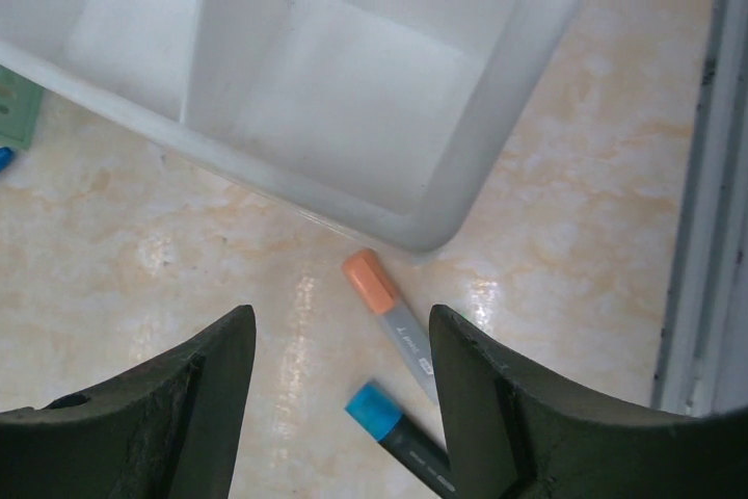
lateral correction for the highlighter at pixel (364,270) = right: 1.2 cm
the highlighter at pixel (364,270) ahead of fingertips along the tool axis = 11.3 cm
